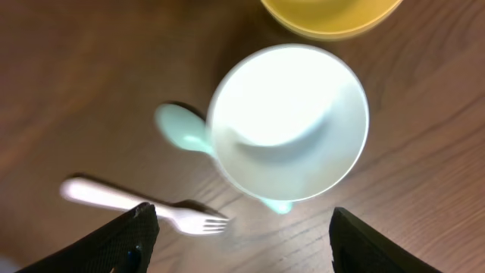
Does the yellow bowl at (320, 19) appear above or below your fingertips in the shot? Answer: above
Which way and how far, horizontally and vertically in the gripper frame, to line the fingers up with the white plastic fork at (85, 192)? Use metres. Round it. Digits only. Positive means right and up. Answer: [-0.15, -0.07]
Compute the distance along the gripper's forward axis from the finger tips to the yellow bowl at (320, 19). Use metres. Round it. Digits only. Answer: 0.14
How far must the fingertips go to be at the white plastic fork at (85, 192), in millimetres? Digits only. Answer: 201
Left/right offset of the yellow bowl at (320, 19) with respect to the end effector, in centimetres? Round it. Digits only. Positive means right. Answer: +6
